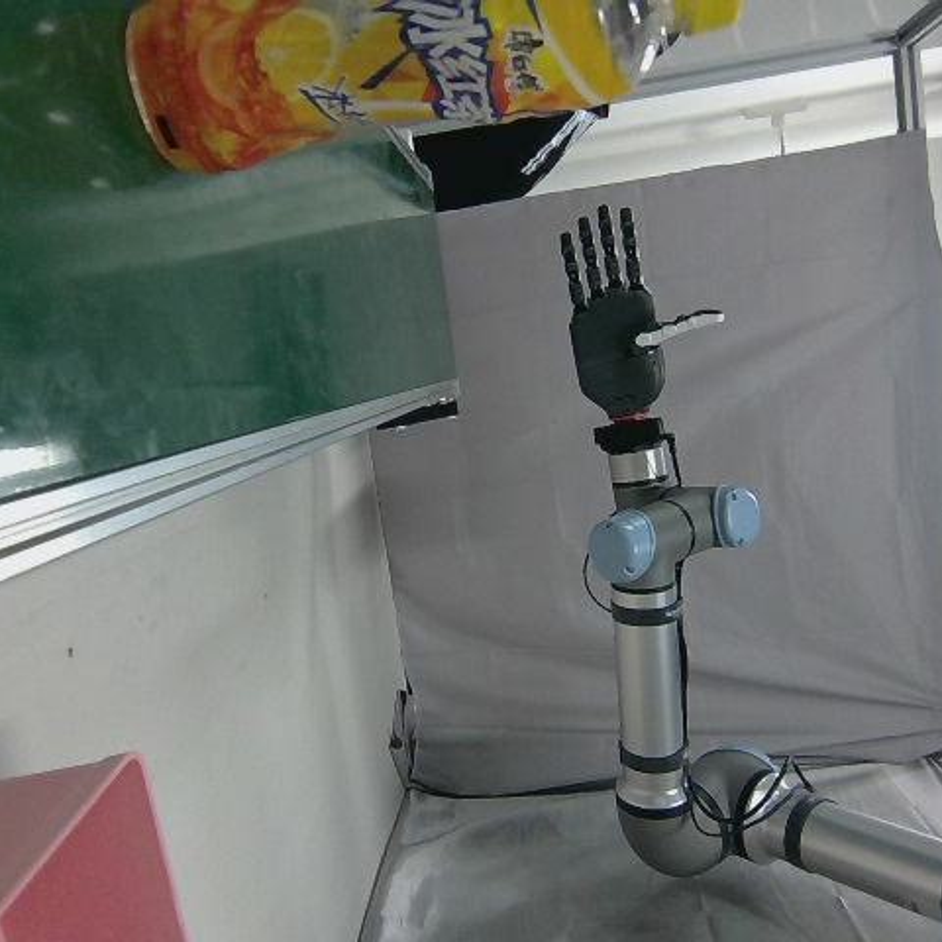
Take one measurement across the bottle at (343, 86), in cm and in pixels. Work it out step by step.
Actual size: about 18.5 cm
Edges: (134, 86), (632, 86)
Size in the image = 632 - 134 = 498 px
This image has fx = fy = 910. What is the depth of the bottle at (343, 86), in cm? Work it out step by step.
Depth = focal length * actual size / size in the image = 910 * 18.5 / 498 = 33.8 cm
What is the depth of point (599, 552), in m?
1.031
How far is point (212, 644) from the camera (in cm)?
82.0
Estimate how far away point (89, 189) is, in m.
0.282
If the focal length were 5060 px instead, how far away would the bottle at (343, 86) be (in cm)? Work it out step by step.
Depth = focal length * actual size / size in the image = 5060 * 18.5 / 498 = 188.0 cm
